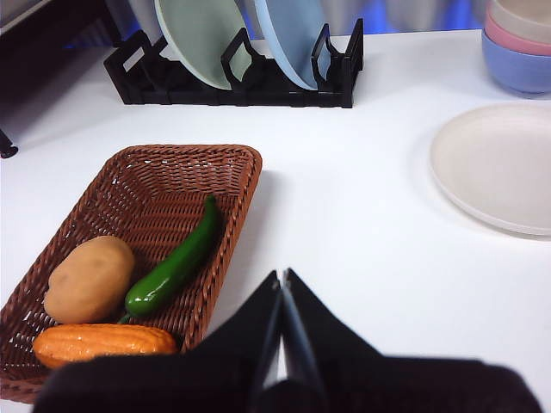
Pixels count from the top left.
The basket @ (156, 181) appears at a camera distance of 19.4 inches.
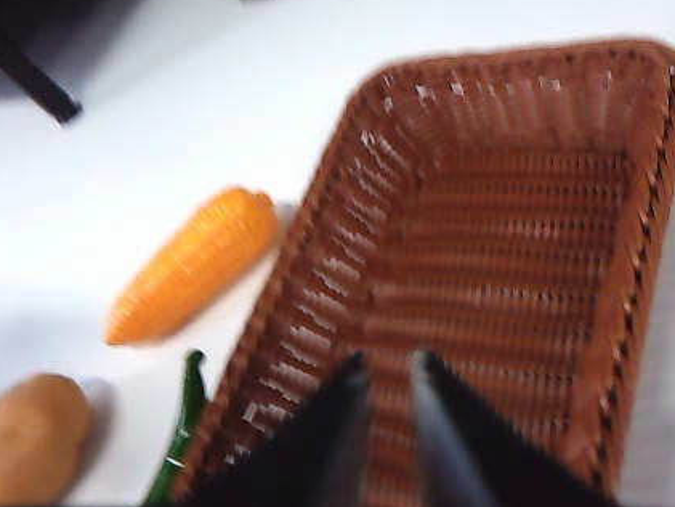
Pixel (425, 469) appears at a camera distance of 4.6 inches.
